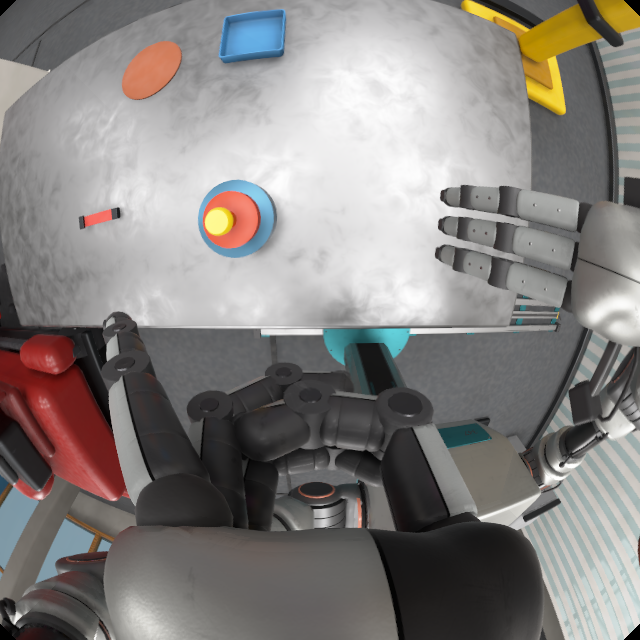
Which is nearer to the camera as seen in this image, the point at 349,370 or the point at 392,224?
the point at 392,224

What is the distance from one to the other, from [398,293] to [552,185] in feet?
5.624

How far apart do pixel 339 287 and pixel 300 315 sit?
0.113 m

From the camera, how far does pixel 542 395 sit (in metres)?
1.883

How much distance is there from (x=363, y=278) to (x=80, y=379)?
174.6 cm

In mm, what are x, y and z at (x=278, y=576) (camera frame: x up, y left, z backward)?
(-30, 5, -21)

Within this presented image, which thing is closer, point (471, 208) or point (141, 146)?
point (471, 208)

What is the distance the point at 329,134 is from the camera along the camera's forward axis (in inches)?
18.08

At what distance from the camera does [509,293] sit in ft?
1.999

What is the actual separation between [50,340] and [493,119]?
85.43 inches

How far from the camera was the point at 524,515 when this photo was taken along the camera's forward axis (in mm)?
1255

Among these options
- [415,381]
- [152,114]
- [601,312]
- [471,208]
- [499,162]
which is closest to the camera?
[601,312]

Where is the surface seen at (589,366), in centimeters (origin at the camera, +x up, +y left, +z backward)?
(-45.3, -262.4, -160.5)

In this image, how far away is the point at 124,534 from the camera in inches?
0.92

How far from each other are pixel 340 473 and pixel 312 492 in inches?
80.64

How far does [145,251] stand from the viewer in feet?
1.781

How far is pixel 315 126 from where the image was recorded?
0.451 meters

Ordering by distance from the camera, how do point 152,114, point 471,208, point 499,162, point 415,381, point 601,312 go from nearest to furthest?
1. point 601,312
2. point 471,208
3. point 152,114
4. point 499,162
5. point 415,381

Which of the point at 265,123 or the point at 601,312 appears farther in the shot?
the point at 265,123

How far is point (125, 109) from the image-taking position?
38.4 centimetres

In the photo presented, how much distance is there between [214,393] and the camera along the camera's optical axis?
0.092 metres

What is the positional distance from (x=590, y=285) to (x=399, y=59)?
0.644 m

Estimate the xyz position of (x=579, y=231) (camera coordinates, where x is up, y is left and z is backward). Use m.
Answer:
(0.049, -0.142, -0.090)
